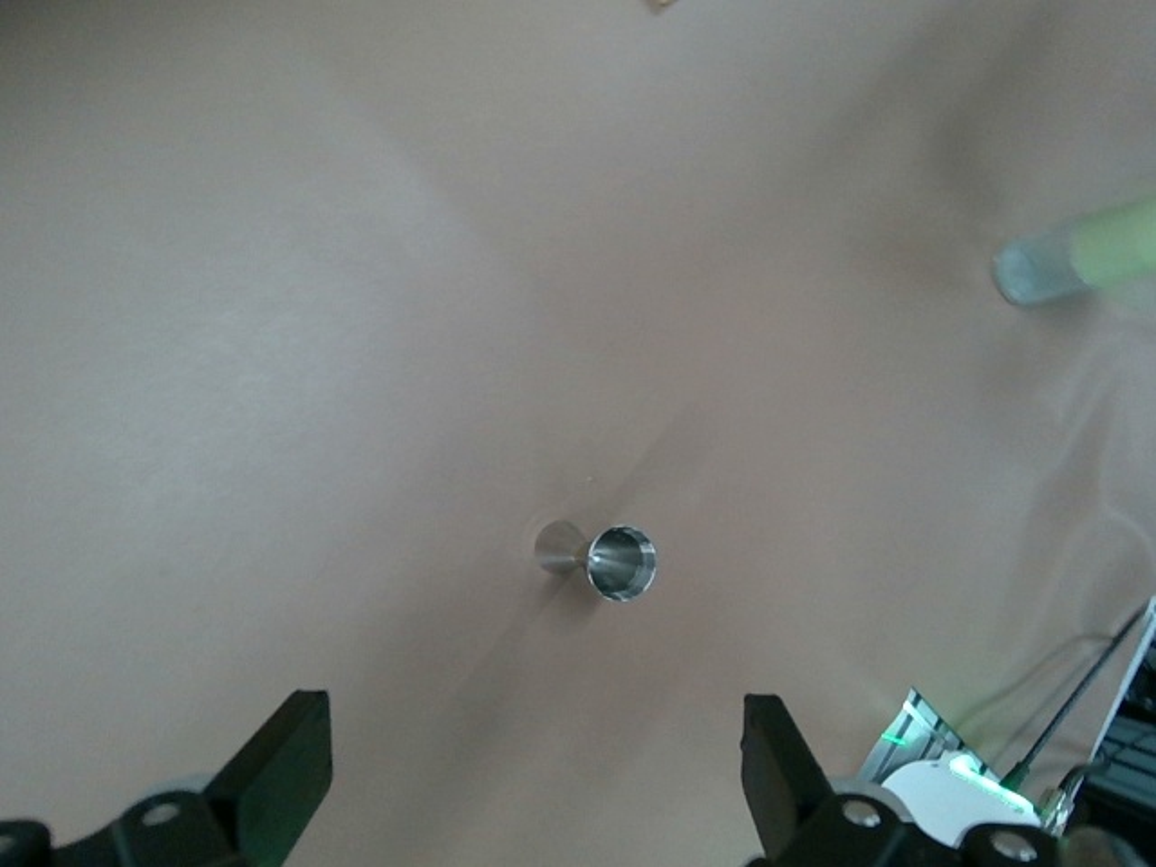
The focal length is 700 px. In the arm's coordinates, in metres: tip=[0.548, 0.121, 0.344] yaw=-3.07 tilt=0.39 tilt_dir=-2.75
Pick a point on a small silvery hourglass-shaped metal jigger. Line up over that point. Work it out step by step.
Small silvery hourglass-shaped metal jigger: pixel (620, 560)
Going straight down, the gripper lands at: (389, 547)
Error right in the picture ≈ 0.140 m
Error up in the picture ≈ -0.007 m
Picture right, in the arm's axes = (cos(yaw), sin(yaw)) = (cos(-3.07), sin(-3.07)) = (-0.997, -0.072)
Picture up, in the arm's axes = (-sin(yaw), cos(yaw)) = (0.072, -0.997)
Move = error right * picture right + error up * picture up = 0.140 * (-0.997, -0.072) + (-0.007) * (0.072, -0.997) = (-0.140, -0.003) m
Goal = tip + move = (0.548, 0.121) + (-0.140, -0.003) = (0.408, 0.118) m
Distance to move = sqrt((-0.140)^2 + (-0.003)^2) = 0.140 m
Already lined up (within 0.02 m)? 0.140 >= 0.02, so no
